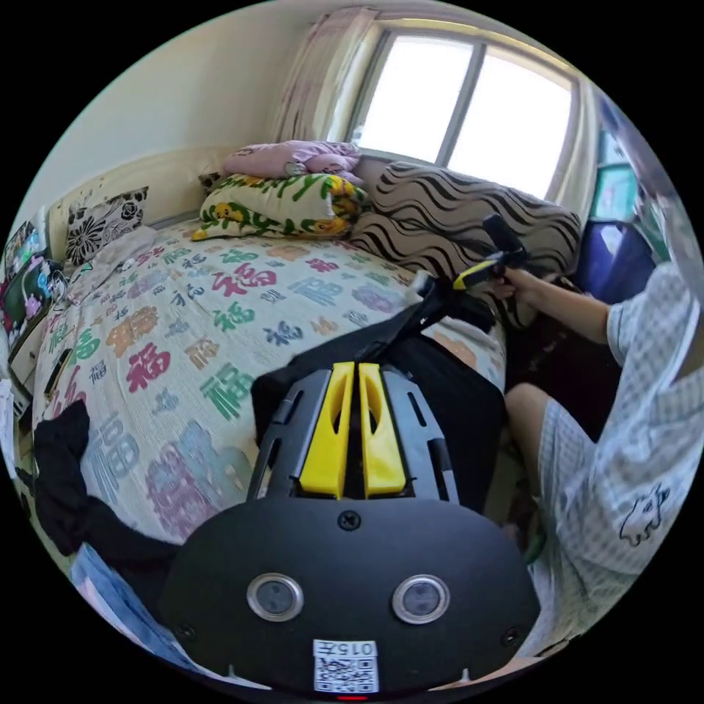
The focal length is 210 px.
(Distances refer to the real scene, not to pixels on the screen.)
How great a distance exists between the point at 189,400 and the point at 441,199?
120.4 cm

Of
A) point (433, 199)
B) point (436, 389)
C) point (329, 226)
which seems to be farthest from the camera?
point (329, 226)

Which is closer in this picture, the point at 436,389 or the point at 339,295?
the point at 436,389

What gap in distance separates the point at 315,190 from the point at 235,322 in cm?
75.1

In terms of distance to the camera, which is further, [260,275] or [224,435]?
[260,275]

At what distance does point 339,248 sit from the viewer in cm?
98.7

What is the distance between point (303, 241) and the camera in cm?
96.5

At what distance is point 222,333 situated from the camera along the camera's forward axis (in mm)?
434

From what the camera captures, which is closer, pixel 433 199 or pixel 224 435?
pixel 224 435

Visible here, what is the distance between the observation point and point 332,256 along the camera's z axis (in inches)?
35.01

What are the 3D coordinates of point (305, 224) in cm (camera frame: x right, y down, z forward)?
(-24.9, -67.3, 87.8)

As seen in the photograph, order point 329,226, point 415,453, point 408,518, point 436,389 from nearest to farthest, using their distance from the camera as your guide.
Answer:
1. point 408,518
2. point 415,453
3. point 436,389
4. point 329,226

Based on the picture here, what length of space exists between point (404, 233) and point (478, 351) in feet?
2.31

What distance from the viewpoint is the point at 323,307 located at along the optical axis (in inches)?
22.83

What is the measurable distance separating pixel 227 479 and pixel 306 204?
1.07 m

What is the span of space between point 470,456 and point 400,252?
954mm

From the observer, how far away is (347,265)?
850 mm

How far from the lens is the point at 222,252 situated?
2.378 feet

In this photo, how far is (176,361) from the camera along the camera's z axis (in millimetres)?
358

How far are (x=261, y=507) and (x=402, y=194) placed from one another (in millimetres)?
1223

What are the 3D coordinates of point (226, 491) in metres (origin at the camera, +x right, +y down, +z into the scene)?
(-0.198, 0.202, 0.239)

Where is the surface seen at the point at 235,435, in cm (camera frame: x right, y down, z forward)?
(-20.5, 12.9, 30.2)

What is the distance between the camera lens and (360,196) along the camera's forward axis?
1003 millimetres
